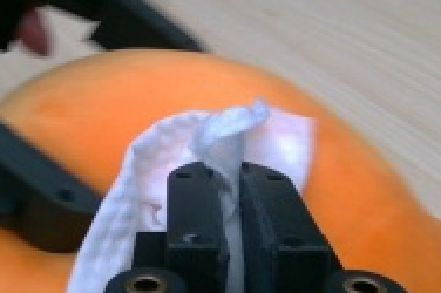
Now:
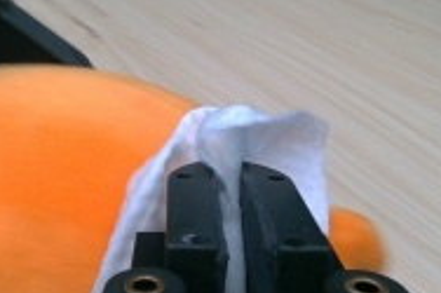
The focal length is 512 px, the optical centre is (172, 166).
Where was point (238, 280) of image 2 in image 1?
moved
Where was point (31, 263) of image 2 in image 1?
out of view
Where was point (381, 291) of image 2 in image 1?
on the gripper
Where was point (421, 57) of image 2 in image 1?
out of view
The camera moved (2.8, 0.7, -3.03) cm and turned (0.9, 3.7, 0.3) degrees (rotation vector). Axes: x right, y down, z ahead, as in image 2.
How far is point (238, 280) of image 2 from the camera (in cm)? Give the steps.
Match in image 1: it moved, so can't triangulate
Depth by eye ≈ 9.0 cm
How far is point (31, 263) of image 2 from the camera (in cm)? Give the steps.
Match in image 1: out of view, so can't triangulate
Depth by eye ≈ 10.2 cm
